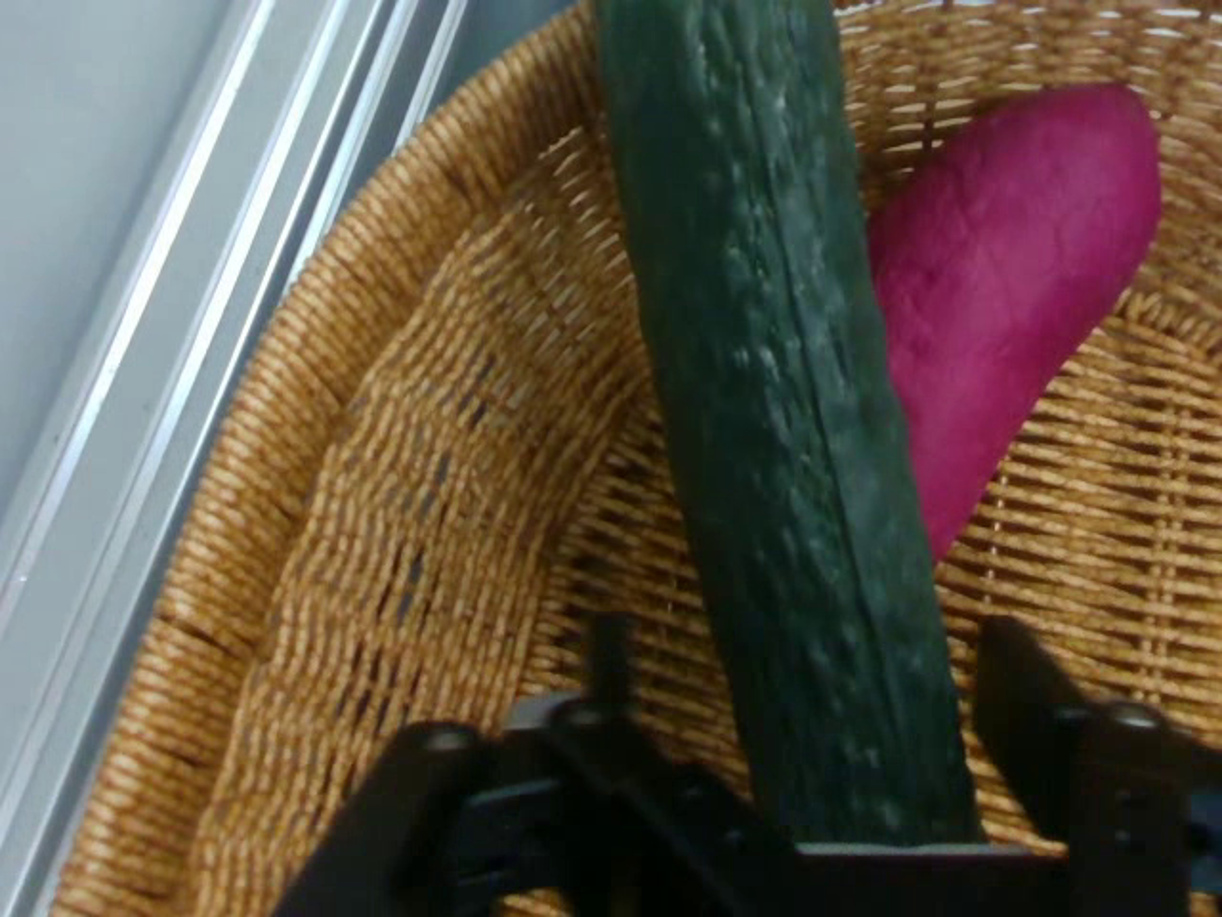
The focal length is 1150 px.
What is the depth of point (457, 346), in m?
0.239
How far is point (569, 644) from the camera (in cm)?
25.0
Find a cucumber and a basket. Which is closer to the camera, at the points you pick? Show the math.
Cucumber: pixel (722, 90), depth ≈ 17.5 cm
Basket: pixel (434, 488), depth ≈ 24.1 cm
Depths: 17.5 < 24.1
Answer: cucumber
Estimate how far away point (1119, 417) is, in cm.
23.9
